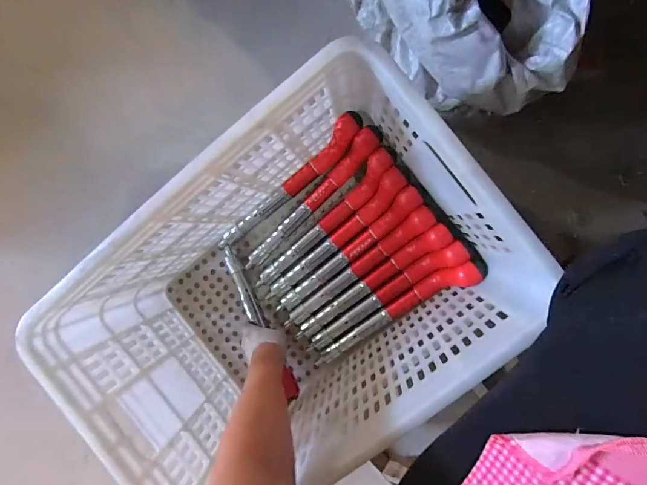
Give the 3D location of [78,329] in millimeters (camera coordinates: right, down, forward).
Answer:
(-331, 118, 486)

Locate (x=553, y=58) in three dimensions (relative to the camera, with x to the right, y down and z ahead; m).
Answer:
(0.285, -0.228, 0.445)

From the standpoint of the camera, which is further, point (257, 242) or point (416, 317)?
point (257, 242)

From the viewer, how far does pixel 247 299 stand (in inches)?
25.52

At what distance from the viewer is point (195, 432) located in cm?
53.9

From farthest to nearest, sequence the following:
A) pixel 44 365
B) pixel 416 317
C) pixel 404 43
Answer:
pixel 416 317 > pixel 404 43 > pixel 44 365

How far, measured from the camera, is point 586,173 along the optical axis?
2.026 feet

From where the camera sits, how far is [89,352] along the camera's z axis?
0.480m

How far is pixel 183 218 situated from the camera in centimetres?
46.3

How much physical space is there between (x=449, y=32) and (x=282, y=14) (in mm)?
317

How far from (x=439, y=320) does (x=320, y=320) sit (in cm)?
21.8

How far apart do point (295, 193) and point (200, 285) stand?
0.261 m

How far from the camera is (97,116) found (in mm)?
756

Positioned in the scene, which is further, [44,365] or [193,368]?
[193,368]

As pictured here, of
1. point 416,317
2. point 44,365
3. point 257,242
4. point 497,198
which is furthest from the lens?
point 257,242

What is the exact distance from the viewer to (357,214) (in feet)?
2.042

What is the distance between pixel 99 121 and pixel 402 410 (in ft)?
2.623

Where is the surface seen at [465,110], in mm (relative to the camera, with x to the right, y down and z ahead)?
(228, -212, 575)

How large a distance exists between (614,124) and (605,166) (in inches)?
2.72

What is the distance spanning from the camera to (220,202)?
0.501m

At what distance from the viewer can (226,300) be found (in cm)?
69.5

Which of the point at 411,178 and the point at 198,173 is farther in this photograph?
the point at 411,178

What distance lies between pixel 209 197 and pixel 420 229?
310 mm
